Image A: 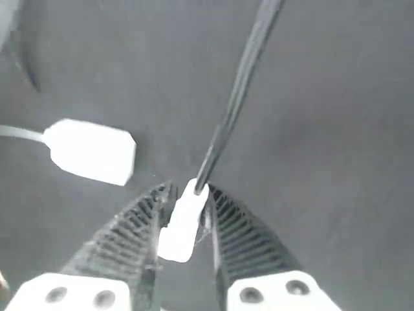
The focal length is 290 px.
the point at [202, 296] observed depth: 26 cm
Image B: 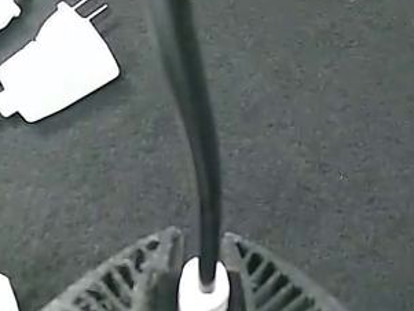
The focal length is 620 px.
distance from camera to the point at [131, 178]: 26 cm
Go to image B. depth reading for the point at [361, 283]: 22 cm
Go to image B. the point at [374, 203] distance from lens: 24 cm
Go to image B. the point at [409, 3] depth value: 29 cm
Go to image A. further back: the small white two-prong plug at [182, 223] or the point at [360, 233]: the point at [360, 233]
